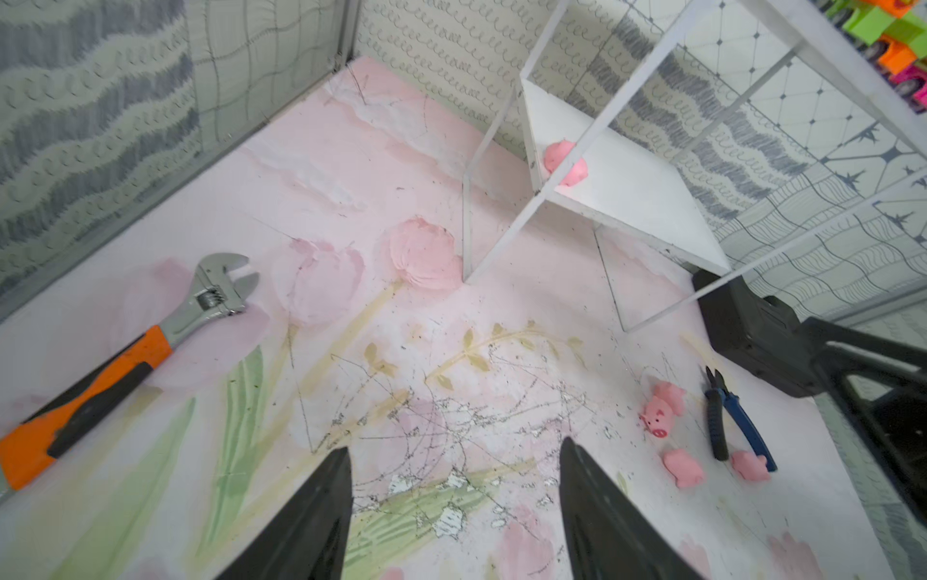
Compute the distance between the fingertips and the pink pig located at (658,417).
The gap is 16.7 inches.

